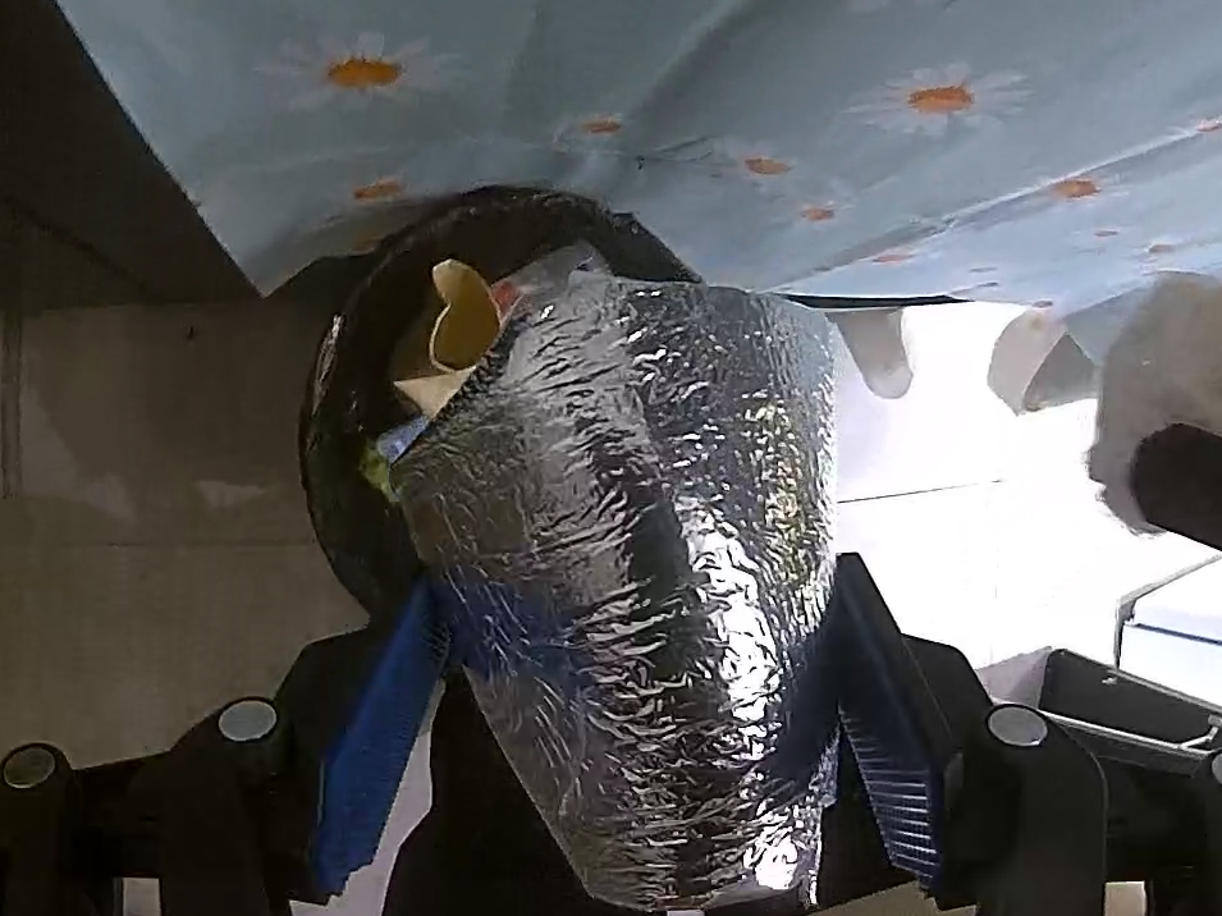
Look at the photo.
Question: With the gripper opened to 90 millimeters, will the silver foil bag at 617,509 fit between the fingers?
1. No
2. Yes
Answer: 2

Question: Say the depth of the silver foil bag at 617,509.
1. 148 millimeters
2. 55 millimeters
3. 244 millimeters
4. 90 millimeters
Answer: 4

